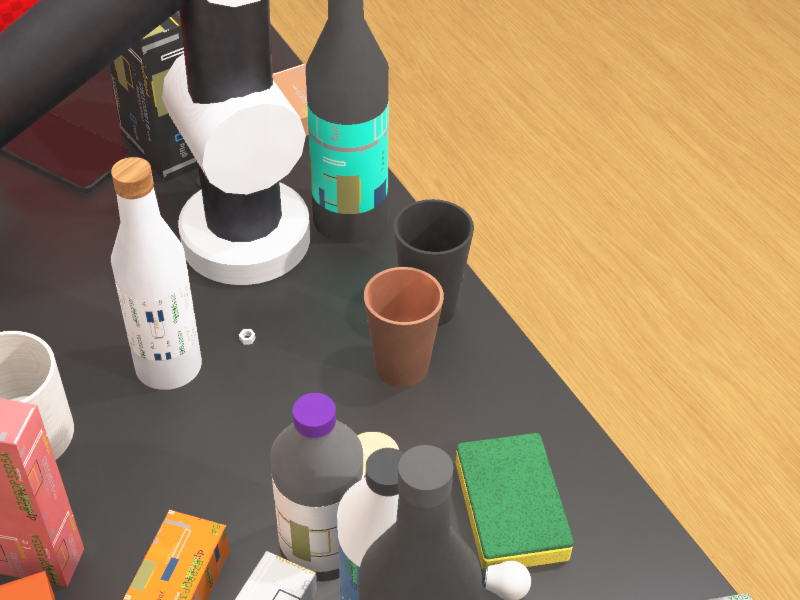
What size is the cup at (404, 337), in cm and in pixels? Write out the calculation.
True size ~ 10.8 cm
Edge pixels: (404, 267), (404, 386)
Size in the image = 386 - 267 = 119 px
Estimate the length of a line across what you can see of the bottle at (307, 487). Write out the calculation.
True size ~ 5.7 cm
Edge pixels: (273, 487), (349, 487)
Size in the image = 349 - 273 = 76 px
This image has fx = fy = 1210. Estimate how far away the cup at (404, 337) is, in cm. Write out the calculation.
Distance = focal length * true size / size in the image = 1210 * 10.8 / 119 = 109.8 cm
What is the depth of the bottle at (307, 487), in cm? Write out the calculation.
Distance = focal length * true size / size in the image = 1210 * 5.7 / 76 = 90.8 cm
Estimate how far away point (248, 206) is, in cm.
113.0
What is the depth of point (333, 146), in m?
1.12
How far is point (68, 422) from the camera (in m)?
1.03
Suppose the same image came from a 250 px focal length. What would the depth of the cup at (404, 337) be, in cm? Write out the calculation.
Distance = focal length * true size / size in the image = 250 * 10.8 / 119 = 22.7 cm
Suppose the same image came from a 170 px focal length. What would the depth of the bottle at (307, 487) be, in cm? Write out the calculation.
Distance = focal length * true size / size in the image = 170 * 5.7 / 76 = 12.8 cm
